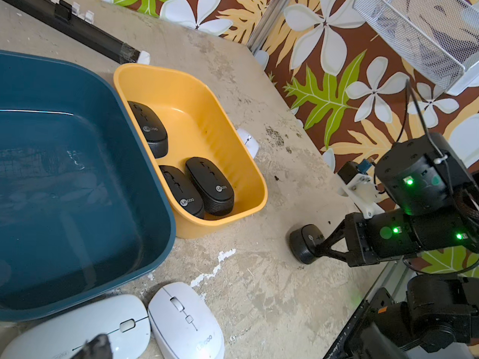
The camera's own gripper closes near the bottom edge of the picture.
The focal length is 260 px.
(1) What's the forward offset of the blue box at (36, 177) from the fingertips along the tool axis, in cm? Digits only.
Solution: 18.9
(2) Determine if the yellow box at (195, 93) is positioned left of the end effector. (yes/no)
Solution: yes
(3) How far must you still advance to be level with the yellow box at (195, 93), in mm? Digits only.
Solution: 401
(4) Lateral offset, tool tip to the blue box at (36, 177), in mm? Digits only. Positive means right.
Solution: -215
